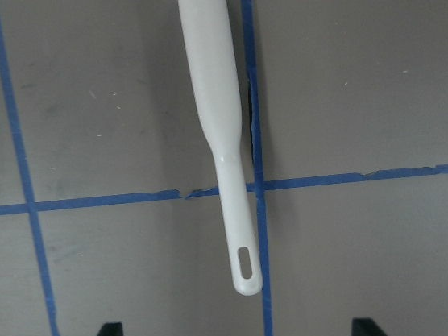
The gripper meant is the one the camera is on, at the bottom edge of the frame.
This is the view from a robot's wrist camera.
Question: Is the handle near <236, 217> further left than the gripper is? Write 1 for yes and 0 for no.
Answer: 0

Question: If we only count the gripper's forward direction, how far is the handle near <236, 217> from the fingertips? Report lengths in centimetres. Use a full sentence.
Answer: Moving straight along its axis, the tool tip reaches the level of the handle near <236, 217> after 16.0 centimetres.

